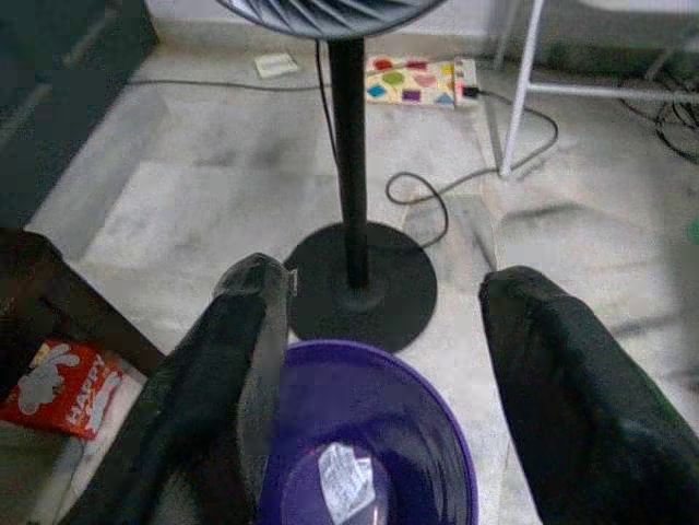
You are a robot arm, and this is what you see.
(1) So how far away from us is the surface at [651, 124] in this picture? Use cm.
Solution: ~98.8 centimetres.
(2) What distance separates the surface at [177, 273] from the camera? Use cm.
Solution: ~83.8 centimetres.
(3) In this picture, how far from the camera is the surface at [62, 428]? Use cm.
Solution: ~60.8 centimetres.
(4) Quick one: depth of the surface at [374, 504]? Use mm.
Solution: ~610 millimetres.
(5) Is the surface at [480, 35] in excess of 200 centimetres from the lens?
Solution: No.
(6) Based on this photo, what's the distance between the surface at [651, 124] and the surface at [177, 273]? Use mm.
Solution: ~1081 millimetres.
